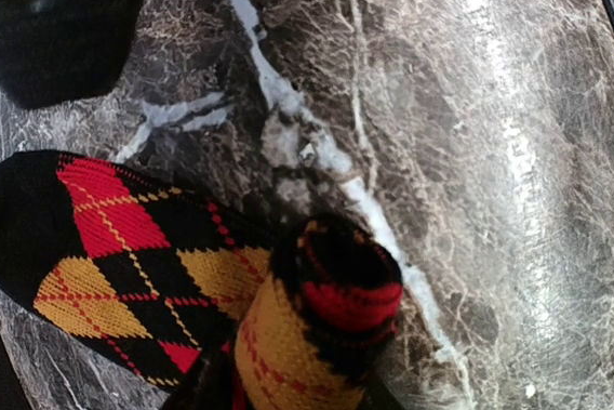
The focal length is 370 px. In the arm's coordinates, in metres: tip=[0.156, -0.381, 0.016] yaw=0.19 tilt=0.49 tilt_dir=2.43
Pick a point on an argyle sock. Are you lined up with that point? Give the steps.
Argyle sock: at (132, 262)
Going straight down, the gripper lands at: (290, 345)
Gap right in the picture ~ -0.051 m
Gap up in the picture ~ 0.022 m
Picture right, in the arm's axes = (cos(yaw), sin(yaw)) = (cos(0.19), sin(0.19)) = (0.982, 0.189)
Picture up, in the arm's axes = (-sin(yaw), cos(yaw)) = (-0.189, 0.982)
Move = gap right * picture right + gap up * picture up = -0.051 * (0.982, 0.189) + 0.022 * (-0.189, 0.982) = (-0.054, 0.012) m
Target = tip + move = (0.156, -0.381) + (-0.054, 0.012) = (0.102, -0.369) m
Length of the move = sqrt((-0.054)**2 + 0.012**2) = 0.055 m
Lined up (within 0.02 m)? 0.055 >= 0.02, so no
